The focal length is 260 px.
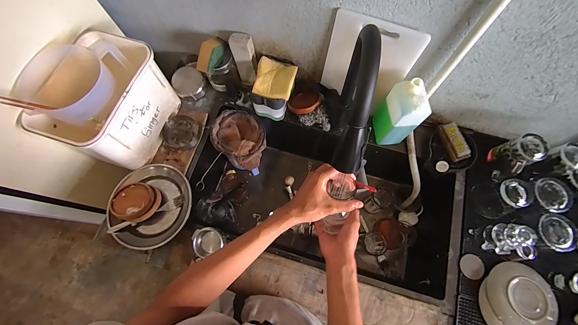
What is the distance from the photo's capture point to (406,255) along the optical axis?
0.852 meters

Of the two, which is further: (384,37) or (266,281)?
(266,281)

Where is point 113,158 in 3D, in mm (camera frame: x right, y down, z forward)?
(-406, -10, 601)

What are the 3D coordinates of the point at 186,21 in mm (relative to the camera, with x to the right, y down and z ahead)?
(-277, -381, 704)

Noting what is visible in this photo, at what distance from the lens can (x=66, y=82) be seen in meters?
0.619

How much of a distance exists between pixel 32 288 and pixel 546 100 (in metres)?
2.476

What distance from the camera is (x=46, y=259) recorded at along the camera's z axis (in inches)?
62.29

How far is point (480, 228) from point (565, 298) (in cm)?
22.2

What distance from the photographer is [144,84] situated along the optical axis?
60.6 cm

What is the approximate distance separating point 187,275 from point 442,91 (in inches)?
28.23

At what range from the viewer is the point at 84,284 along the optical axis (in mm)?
1545

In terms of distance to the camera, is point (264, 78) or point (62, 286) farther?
point (62, 286)

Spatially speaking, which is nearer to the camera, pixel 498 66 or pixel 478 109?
pixel 498 66

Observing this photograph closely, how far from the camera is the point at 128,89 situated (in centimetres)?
57.1

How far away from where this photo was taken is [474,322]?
0.614 metres

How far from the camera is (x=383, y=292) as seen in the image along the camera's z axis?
2.057ft

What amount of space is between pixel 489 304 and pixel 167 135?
3.054 ft

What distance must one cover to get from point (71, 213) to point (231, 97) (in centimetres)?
57.2

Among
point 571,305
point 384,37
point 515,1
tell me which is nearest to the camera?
point 515,1

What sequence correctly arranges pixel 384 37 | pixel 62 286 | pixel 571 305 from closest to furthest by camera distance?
pixel 384 37 → pixel 571 305 → pixel 62 286

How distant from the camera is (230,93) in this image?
30.70 inches

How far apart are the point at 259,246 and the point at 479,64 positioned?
0.598m

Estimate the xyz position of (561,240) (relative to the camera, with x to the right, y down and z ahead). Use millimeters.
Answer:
(621, 178, 594)
